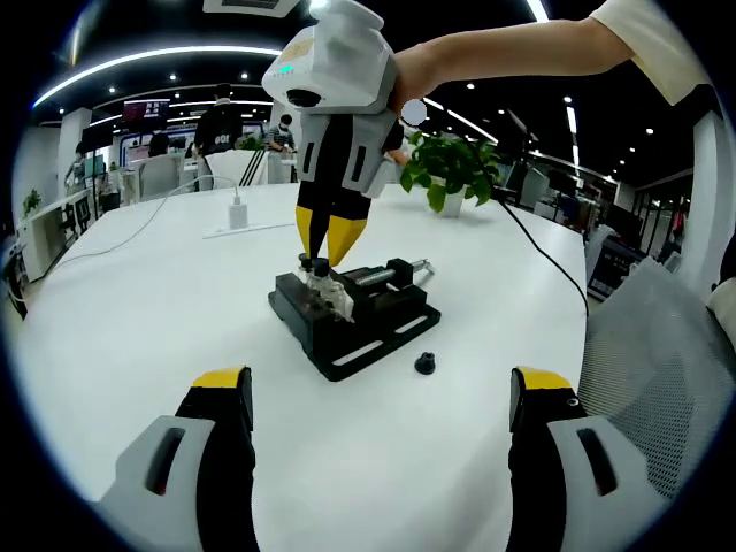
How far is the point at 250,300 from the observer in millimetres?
251

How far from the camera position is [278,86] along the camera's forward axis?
0.105m

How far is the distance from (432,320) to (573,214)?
209.31 inches

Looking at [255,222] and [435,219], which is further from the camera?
[435,219]

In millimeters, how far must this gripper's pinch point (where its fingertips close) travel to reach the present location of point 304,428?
75

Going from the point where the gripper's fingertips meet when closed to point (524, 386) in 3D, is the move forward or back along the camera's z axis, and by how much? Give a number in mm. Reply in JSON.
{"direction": "back", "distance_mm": 35}

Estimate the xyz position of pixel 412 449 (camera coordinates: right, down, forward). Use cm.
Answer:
(2.4, 12.1, 13.0)

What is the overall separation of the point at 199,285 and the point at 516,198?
2.246 metres

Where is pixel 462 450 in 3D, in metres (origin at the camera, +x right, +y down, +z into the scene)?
(0.060, 0.128, 0.129)

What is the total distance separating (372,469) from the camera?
0.114m

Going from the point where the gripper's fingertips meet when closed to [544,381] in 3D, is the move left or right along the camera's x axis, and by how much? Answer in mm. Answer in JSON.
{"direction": "right", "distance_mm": 70}

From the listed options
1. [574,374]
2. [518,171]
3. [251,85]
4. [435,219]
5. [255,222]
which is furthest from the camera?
[251,85]

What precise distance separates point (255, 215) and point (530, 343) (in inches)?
24.32

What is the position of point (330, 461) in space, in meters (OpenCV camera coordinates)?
(-0.029, 0.120, 0.115)

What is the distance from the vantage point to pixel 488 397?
174mm

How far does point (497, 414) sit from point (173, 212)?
0.849m

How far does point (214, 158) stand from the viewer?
0.849 m

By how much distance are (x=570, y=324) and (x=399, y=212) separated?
1.962ft

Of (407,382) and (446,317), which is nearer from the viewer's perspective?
(407,382)

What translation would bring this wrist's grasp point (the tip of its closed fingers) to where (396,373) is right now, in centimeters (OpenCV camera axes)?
(1.3, 3.0, 7.8)

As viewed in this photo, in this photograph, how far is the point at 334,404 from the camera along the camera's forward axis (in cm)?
15.8

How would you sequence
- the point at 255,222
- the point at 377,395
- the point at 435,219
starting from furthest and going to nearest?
the point at 435,219 > the point at 255,222 > the point at 377,395

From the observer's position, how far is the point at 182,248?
334mm

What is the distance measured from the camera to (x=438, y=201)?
743 mm

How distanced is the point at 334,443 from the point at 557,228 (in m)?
1.593

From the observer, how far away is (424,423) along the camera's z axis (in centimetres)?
15.0

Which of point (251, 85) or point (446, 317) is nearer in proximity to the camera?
point (446, 317)
